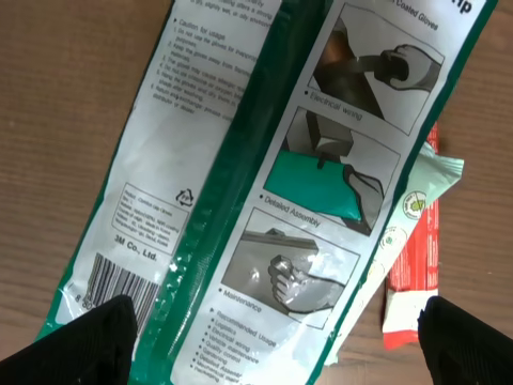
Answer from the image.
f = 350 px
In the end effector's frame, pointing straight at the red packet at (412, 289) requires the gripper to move down.
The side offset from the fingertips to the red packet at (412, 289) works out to 73 millimetres right.
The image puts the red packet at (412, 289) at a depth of 183 millimetres.
